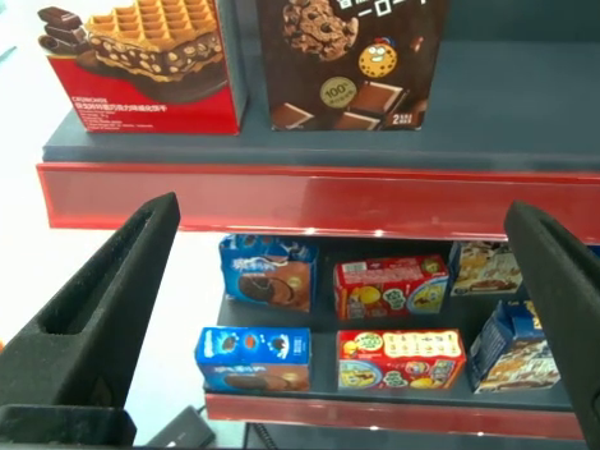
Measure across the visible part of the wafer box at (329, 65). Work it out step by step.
True size ≈ 8.8 cm
Opposite edges: (264, 65), (434, 65)
Size in the image = 434 - 264 = 170 px
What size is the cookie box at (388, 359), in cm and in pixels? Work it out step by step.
True size ≈ 14.8 cm
Opposite edges: (338, 359), (465, 359)
Size in the image = 465 - 338 = 127 px
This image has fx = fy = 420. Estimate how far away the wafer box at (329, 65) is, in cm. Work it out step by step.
Depth = focal length × true size / size in the image = 420 × 8.8 / 170 = 21.7 cm
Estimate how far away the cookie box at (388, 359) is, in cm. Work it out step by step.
Depth = focal length × true size / size in the image = 420 × 14.8 / 127 = 48.9 cm
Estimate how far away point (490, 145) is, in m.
0.235
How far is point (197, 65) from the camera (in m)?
0.217
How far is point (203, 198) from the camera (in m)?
0.244
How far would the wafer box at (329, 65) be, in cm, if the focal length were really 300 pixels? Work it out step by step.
Depth = focal length × true size / size in the image = 300 × 8.8 / 170 = 15.5 cm
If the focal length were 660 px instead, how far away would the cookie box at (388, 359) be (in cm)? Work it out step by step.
Depth = focal length × true size / size in the image = 660 × 14.8 / 127 = 76.9 cm
